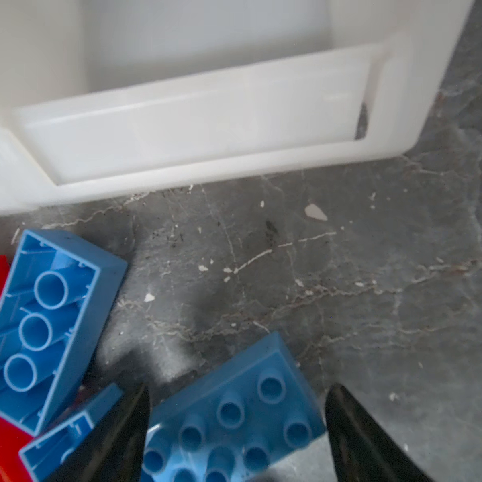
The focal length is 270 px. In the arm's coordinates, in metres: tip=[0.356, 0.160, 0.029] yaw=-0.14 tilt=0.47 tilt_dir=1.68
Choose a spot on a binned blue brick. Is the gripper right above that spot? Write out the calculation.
Binned blue brick: pixel (42, 456)
Going straight down, the gripper lands at: (236, 394)
Error right in the image ≈ -0.074 m
Error up in the image ≈ -0.026 m
Image right, in the arm's axes = (cos(yaw), sin(yaw)) = (cos(-0.14), sin(-0.14)) = (0.990, -0.140)
Image up, in the arm's axes = (-sin(yaw), cos(yaw)) = (0.140, 0.990)
Move = error right × image right + error up × image up = -0.074 × (0.990, -0.140) + (-0.026) × (0.140, 0.990) = (-0.077, -0.015) m
Goal = tip + move = (0.356, 0.160) + (-0.077, -0.015) = (0.279, 0.145) m
Length of the move = √((-0.077)² + (-0.015)²) = 0.078 m
Lined up (within 0.02 m)? 0.078 ≥ 0.02, so no
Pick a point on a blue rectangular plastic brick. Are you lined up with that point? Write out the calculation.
Blue rectangular plastic brick: pixel (64, 280)
Going straight down, the gripper lands at: (236, 394)
Error right in the image ≈ -0.061 m
Error up in the image ≈ 0.038 m
Image right, in the arm's axes = (cos(yaw), sin(yaw)) = (cos(-0.14), sin(-0.14)) = (0.990, -0.140)
Image up, in the arm's axes = (-sin(yaw), cos(yaw)) = (0.140, 0.990)
Move = error right × image right + error up × image up = -0.061 × (0.990, -0.140) + 0.038 × (0.140, 0.990) = (-0.055, 0.046) m
Goal = tip + move = (0.356, 0.160) + (-0.055, 0.046) = (0.301, 0.206) m
Length of the move = √((-0.055)² + 0.046²) = 0.072 m
Lined up (within 0.02 m)? 0.072 ≥ 0.02, so no
